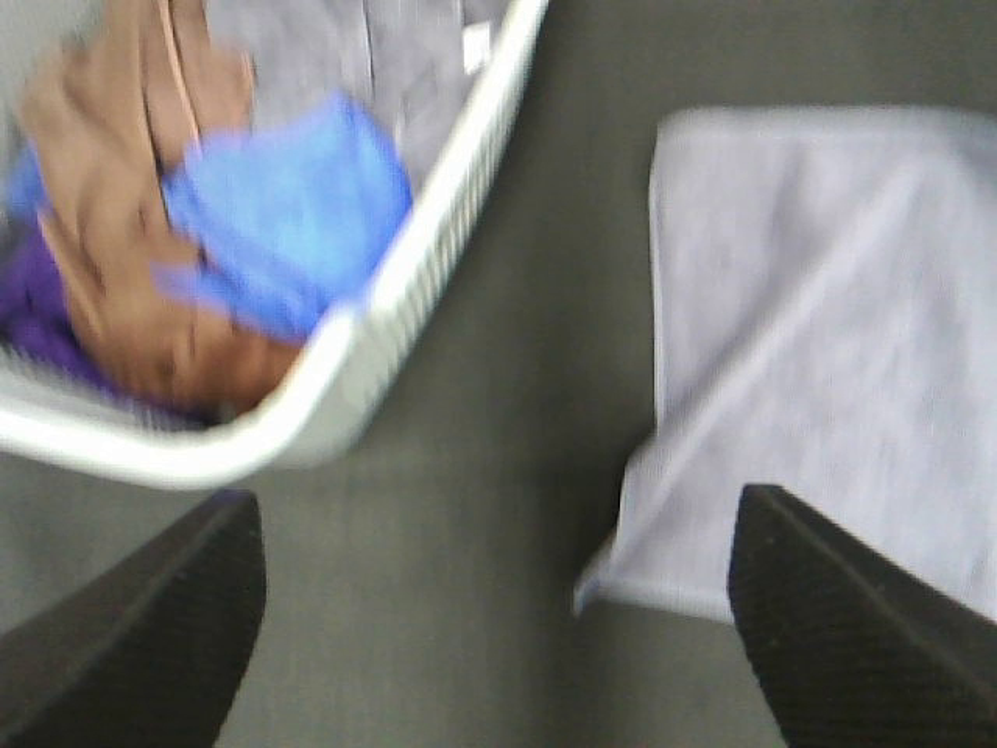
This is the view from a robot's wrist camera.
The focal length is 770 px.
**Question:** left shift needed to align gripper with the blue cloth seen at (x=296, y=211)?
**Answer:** Yes

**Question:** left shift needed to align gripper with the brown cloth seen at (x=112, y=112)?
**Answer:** Yes

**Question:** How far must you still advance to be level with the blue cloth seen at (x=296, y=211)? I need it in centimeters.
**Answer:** Close to 31.9 centimeters.

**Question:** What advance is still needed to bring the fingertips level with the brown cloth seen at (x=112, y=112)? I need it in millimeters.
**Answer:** About 350 millimeters.

